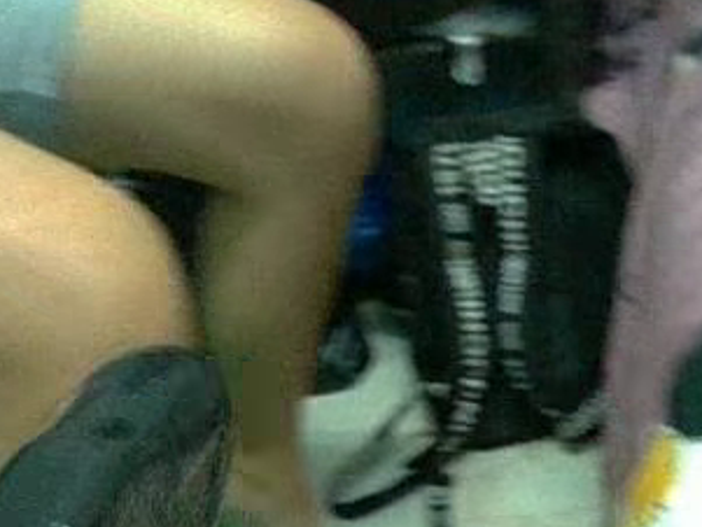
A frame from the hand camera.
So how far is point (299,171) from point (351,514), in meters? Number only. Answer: 0.492
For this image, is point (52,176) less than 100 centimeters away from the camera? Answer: Yes
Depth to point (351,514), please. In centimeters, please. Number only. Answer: 102.3
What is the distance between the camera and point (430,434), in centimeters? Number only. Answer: 105.8
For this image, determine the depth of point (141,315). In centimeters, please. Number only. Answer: 42.2
